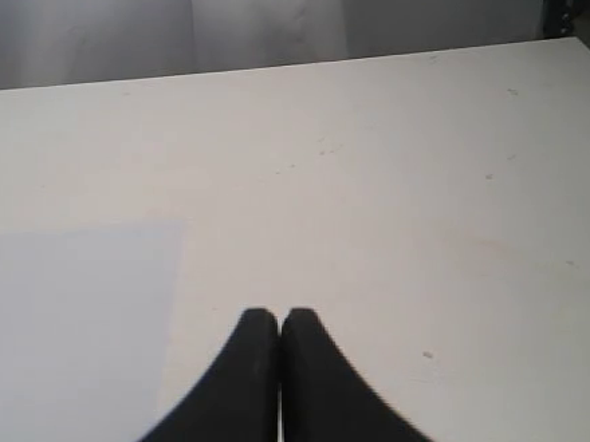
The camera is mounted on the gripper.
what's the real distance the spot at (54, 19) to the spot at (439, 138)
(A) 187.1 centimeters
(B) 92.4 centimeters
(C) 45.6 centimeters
(C)
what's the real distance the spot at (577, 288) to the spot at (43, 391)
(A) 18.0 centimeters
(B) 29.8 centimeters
(B)
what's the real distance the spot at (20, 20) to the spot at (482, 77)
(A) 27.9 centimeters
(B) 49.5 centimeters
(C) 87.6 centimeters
(B)
